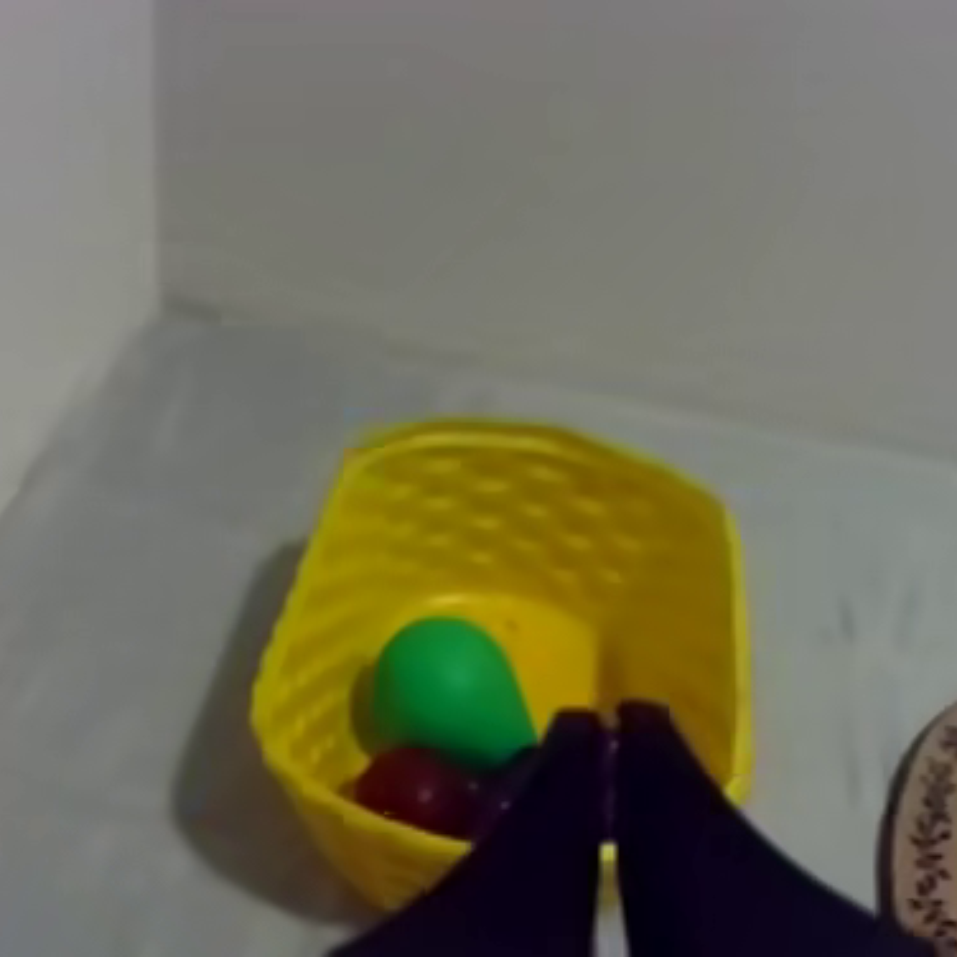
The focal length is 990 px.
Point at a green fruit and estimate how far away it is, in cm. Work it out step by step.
Location: (449, 696)
Opposite edges: (409, 624), (482, 770)
Size in pixels = √((482 − 409)² + (770 − 624)²) = 163 px
Actual size ≈ 7.1 cm
Distance = focal length × actual size ÷ size in pixels = 990 × 7.1 ÷ 163 = 43.1 cm
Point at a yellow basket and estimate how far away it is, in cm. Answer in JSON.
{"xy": [502, 523], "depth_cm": 49.7}
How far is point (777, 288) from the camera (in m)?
0.642
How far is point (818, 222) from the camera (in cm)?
61.2
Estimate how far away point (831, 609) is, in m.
0.563
